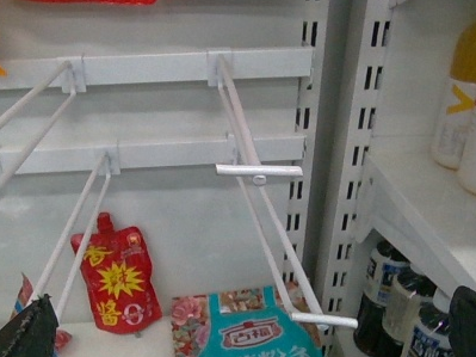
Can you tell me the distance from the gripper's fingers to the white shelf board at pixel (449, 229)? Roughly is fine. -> Approx. 0.40m.
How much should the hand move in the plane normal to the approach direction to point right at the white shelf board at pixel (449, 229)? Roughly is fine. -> Right: 0.22m and down: 0.17m.
